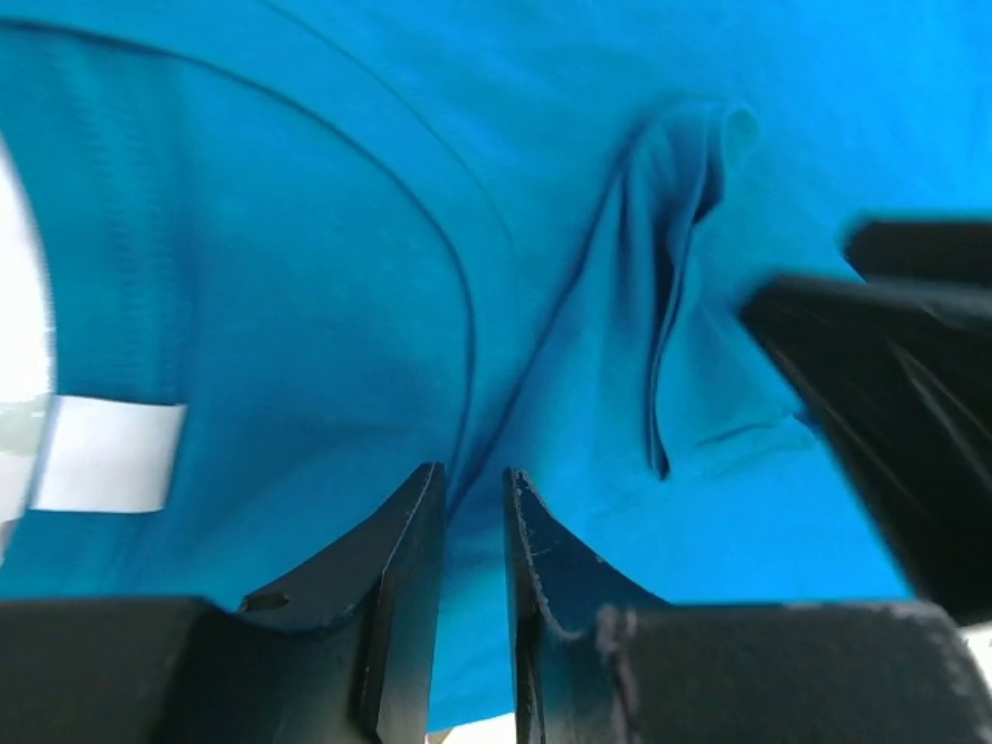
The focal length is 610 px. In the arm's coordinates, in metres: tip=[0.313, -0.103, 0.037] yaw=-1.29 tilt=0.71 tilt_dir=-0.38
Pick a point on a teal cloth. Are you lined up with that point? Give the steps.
Teal cloth: at (391, 236)
Spot straight below the gripper: (428, 435)
Gap right in the picture ≈ -0.009 m
Gap up in the picture ≈ 0.057 m
Picture right, in the arm's axes = (cos(yaw), sin(yaw)) = (cos(-1.29), sin(-1.29)) = (0.277, -0.961)
Picture up, in the arm's axes = (-sin(yaw), cos(yaw)) = (0.961, 0.277)
Move = gap right × picture right + gap up × picture up = -0.009 × (0.277, -0.961) + 0.057 × (0.961, 0.277) = (0.052, 0.024) m
New position = tip + move = (0.313, -0.103) + (0.052, 0.024) = (0.365, -0.079) m
Distance to move = √(0.052² + 0.024²) = 0.057 m
Lined up (within 0.02 m)? 0.057 ≥ 0.02, so no
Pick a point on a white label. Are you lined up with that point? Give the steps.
White label: at (109, 456)
Spot straight below the gripper: (428, 435)
Gap right in the picture ≈ -0.076 m
Gap up in the picture ≈ 0.010 m (measured in the arm's xy plane; from this camera angle, the point appears below the landing spot)
Picture right, in the arm's axes = (cos(yaw), sin(yaw)) = (cos(-1.29), sin(-1.29)) = (0.277, -0.961)
Picture up, in the arm's axes = (-sin(yaw), cos(yaw)) = (0.961, 0.277)
Move = gap right × picture right + gap up × picture up = -0.076 × (0.277, -0.961) + 0.010 × (0.961, 0.277) = (-0.011, 0.076) m
New position = tip + move = (0.313, -0.103) + (-0.011, 0.076) = (0.302, -0.027) m
Distance to move = √((-0.011)² + 0.076²) = 0.077 m
Lined up (within 0.02 m)? 0.077 ≥ 0.02, so no
